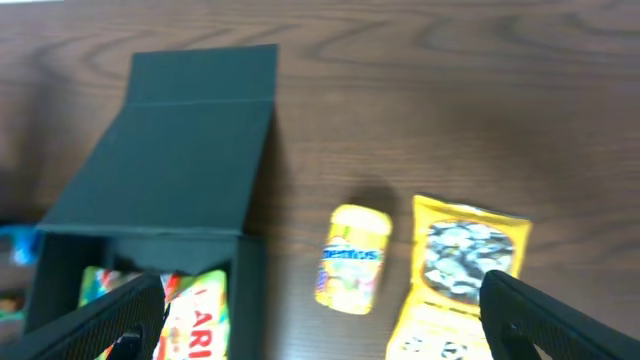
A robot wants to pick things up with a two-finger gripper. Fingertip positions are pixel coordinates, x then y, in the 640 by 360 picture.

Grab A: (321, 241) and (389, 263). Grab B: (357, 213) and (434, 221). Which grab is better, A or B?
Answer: A

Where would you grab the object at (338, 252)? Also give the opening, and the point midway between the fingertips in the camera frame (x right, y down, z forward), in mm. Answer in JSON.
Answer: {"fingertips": [[315, 248], [392, 267]], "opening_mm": 75, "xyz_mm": [35, 76, 313]}

